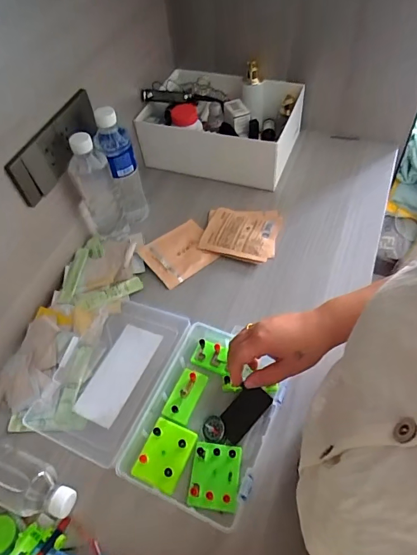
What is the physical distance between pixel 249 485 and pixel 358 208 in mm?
530

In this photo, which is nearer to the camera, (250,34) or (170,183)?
(170,183)

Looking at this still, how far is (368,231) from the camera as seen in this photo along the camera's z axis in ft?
2.410

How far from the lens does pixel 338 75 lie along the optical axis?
2.842 feet

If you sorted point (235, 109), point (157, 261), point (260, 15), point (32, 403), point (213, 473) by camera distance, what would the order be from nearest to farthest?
point (213, 473)
point (32, 403)
point (157, 261)
point (235, 109)
point (260, 15)

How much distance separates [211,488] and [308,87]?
793 mm

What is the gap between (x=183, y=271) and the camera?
70.8cm

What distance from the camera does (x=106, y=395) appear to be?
576mm

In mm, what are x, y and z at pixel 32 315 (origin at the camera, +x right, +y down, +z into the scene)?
(-298, 64, 686)

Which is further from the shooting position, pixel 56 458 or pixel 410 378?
pixel 56 458

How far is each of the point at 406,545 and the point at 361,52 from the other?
917 mm

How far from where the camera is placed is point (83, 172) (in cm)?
63.2

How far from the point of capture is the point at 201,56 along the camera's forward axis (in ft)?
3.597

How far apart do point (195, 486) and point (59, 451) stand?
0.190 metres

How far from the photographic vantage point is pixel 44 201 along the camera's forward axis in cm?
61.2

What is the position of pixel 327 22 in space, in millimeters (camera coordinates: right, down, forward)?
(242, -521, 828)

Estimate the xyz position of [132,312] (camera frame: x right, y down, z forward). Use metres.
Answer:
(-0.120, 0.056, 0.644)

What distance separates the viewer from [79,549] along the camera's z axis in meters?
0.480

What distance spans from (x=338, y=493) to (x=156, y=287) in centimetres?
47.9

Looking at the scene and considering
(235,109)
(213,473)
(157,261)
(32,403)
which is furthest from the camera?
(235,109)

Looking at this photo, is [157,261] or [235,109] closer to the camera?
[157,261]

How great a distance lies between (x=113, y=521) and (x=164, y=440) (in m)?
0.107

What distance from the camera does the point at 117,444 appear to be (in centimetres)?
51.6
